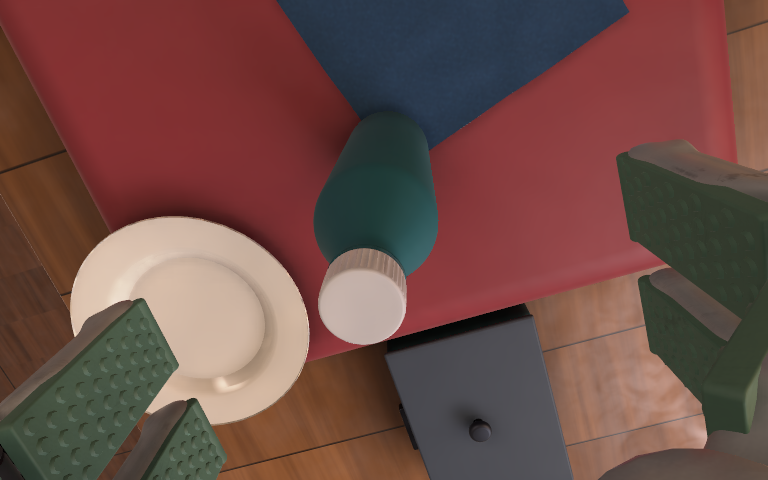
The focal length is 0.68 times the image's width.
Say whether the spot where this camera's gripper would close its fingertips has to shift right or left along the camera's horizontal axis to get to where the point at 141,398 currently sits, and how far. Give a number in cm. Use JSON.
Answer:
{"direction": "left", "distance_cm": 5.6}

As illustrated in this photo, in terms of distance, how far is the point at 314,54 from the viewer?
0.346 metres

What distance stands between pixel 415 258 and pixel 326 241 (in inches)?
1.43

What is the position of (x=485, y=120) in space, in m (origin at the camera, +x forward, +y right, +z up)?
(0.362, 0.070, 0.082)

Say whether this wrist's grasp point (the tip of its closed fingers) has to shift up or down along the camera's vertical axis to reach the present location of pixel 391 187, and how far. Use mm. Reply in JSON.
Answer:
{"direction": "up", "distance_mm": 41}

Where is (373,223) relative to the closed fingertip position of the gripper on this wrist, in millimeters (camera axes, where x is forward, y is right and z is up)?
(69, -8, 26)

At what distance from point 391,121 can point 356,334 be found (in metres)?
0.181

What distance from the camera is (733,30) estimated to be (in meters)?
0.410

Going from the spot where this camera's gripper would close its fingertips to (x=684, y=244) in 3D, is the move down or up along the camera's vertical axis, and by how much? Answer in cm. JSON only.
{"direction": "up", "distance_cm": 1.9}

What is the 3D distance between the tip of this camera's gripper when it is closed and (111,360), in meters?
0.063

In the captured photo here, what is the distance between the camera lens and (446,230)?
15.36 inches

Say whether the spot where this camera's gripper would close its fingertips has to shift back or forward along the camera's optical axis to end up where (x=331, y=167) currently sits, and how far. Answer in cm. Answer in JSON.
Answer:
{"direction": "forward", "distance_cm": 24.7}

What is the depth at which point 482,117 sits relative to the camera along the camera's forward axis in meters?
0.361

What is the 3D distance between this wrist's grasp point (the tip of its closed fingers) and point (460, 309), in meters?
0.297

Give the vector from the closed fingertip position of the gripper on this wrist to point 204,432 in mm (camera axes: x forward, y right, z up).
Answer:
(6, -49, -29)

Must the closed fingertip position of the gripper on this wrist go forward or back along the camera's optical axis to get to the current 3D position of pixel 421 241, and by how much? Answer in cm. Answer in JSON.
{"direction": "forward", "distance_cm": 8.6}

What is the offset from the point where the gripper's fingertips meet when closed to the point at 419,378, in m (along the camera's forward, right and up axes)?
(0.329, 0.027, -0.100)

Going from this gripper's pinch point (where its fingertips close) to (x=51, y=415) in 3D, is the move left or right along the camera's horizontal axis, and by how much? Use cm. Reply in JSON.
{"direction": "left", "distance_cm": 6.1}

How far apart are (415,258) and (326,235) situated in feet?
0.121

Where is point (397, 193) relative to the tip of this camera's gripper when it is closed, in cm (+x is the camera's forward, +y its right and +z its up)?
(8.4, 0.2, 3.9)
